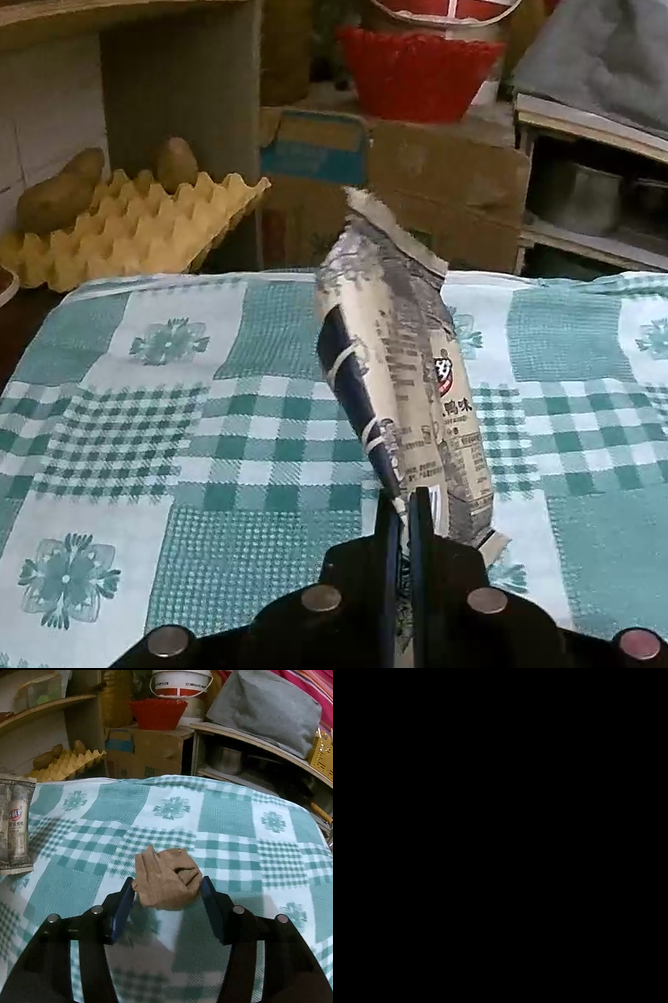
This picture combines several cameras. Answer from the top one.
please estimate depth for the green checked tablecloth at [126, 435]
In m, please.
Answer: 0.221 m
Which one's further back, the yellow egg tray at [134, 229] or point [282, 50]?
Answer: point [282, 50]
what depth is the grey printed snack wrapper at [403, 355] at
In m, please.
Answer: 0.128 m
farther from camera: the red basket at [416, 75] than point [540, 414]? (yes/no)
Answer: yes
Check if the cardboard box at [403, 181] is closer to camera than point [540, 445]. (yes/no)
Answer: no
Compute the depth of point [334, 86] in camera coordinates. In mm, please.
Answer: 831 mm
